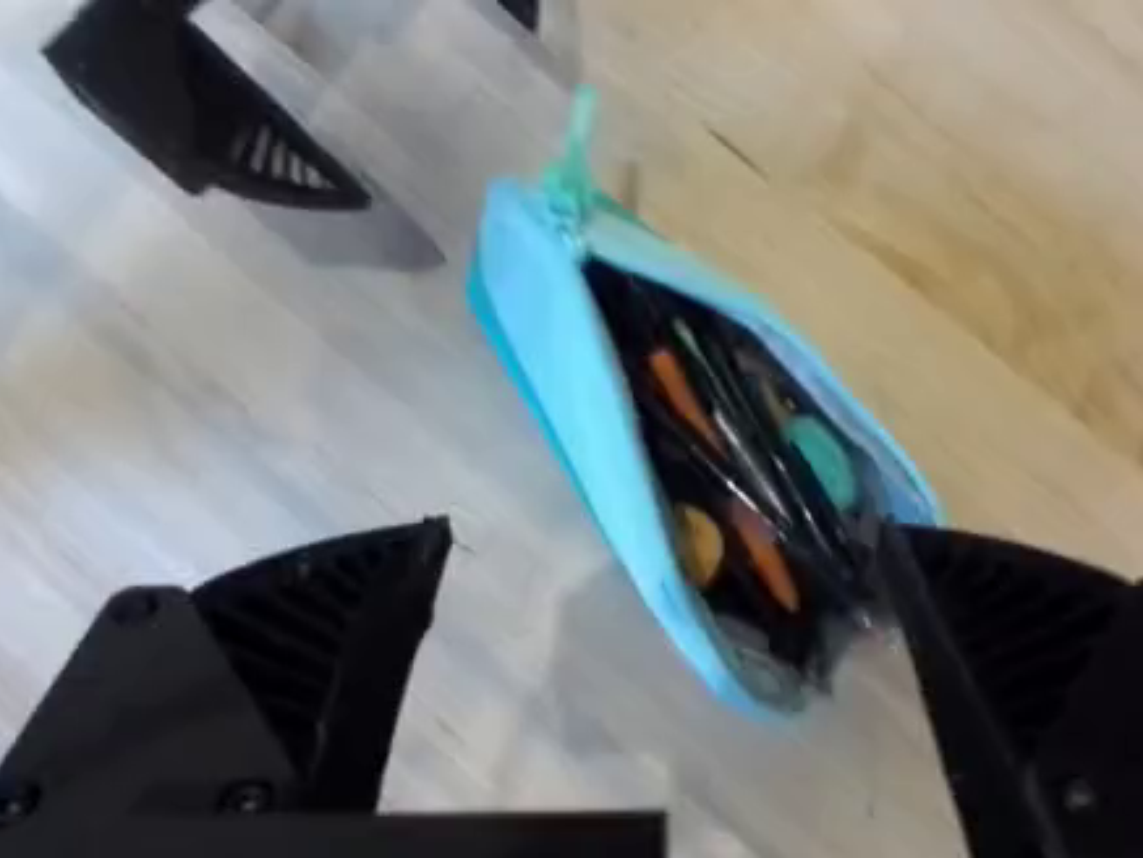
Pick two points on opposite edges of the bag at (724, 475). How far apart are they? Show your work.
Actual size ≈ 21.8 cm
Endpoints: (487, 203), (860, 631)
Size in the image = √((860 - 487)² + (631 - 203)²) = 568 px
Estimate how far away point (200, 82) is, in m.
0.321
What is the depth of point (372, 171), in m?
0.433
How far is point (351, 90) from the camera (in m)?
0.436
